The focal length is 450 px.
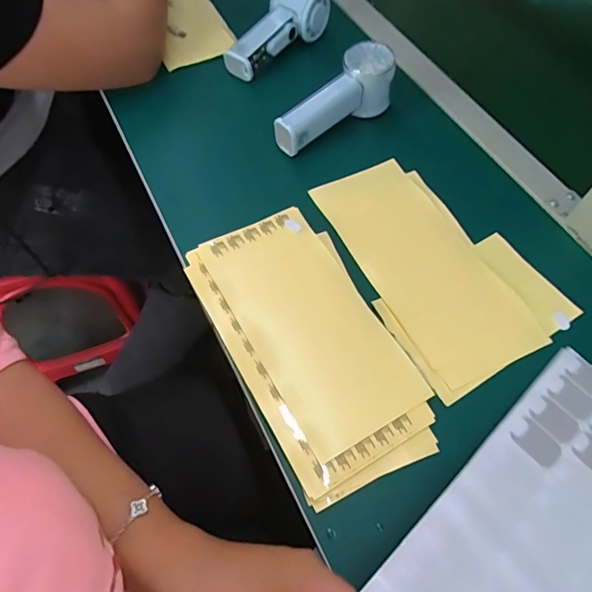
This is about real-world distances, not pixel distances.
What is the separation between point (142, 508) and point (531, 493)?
0.26 metres

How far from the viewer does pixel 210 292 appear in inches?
15.17

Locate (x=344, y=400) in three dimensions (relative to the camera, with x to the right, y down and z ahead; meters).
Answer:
(0.037, 0.081, 0.346)

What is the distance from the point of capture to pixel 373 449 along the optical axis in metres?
0.33

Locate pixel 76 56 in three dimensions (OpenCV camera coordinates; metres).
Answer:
(-0.231, -0.253, 0.472)

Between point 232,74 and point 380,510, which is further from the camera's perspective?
point 232,74

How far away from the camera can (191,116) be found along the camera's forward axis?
0.59 metres

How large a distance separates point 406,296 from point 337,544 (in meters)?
0.21

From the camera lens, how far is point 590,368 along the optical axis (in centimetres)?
36.8

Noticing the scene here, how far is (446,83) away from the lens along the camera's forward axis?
606 millimetres

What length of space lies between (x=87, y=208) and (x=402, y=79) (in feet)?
1.55

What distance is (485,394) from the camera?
35.6cm

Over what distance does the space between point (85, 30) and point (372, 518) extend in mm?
530

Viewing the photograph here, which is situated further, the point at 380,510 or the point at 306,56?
the point at 306,56

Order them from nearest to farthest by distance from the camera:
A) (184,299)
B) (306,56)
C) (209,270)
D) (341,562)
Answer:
(341,562) < (209,270) < (306,56) < (184,299)

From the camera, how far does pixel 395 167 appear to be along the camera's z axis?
470 millimetres

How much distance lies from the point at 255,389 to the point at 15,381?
0.16 meters

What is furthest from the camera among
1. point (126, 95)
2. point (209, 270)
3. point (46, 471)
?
point (126, 95)

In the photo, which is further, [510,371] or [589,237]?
[589,237]

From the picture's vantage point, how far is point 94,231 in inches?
26.47

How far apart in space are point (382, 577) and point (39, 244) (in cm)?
61.9

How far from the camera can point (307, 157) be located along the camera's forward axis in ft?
2.21

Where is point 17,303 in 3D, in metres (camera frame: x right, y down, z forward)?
(-0.763, 0.021, 1.227)
